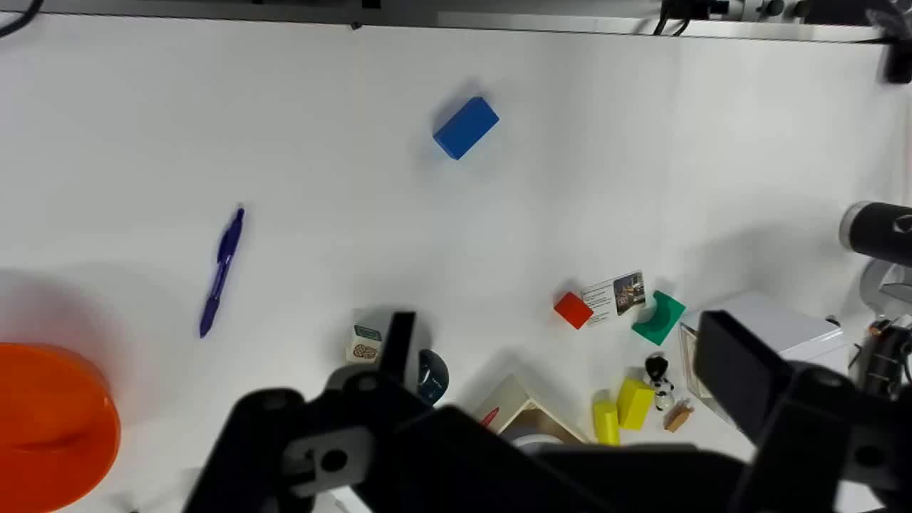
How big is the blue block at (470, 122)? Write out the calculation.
Actual span ≈ 6.3 cm
Edge pixels: (444, 149), (489, 105)
Span in pixels = sqrt((489 - 444)^2 + (149 - 105)^2) = 63 px
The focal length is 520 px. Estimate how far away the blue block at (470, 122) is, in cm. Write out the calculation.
Depth = focal length * actual span / span in pixels = 520 * 6.3 / 63 = 52.0 cm
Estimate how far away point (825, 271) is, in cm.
73.4
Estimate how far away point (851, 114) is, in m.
0.675
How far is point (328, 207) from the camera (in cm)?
54.4
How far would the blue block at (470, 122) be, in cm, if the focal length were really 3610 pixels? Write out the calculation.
Depth = focal length * actual span / span in pixels = 3610 * 6.3 / 63 = 361.0 cm
